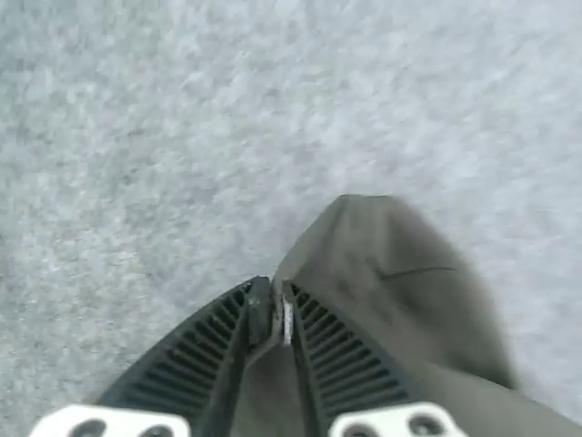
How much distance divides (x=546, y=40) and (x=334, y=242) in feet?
0.56

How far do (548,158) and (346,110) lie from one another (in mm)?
131

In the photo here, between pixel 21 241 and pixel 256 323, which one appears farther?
pixel 21 241

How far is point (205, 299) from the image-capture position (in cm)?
18.1

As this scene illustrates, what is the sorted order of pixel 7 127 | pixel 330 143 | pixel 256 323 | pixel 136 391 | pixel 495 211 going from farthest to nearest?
1. pixel 495 211
2. pixel 330 143
3. pixel 7 127
4. pixel 256 323
5. pixel 136 391

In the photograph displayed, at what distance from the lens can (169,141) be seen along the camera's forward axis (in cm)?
17.1

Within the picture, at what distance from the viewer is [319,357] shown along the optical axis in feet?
0.32

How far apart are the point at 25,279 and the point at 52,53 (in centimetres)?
8.7

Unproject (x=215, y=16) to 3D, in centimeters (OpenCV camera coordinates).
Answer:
(-3.6, -8.5, 17.3)

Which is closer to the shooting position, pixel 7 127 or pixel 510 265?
pixel 7 127

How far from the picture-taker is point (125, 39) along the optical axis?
162mm

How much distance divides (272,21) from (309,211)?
8.6 centimetres

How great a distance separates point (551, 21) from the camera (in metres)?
0.23

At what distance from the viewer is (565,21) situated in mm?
234

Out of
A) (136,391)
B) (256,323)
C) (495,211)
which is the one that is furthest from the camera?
(495,211)

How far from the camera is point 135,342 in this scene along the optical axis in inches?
6.79

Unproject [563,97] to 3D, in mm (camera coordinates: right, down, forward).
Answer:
(153, -70, 238)

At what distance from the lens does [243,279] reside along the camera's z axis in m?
0.19

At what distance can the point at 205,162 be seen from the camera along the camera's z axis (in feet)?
0.58

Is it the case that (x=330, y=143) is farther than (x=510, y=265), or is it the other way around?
(x=510, y=265)

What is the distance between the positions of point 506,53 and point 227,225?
0.574 feet

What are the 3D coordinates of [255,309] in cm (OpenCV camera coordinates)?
(-1.3, 2.6, 12.0)

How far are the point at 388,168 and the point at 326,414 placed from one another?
14.6 centimetres
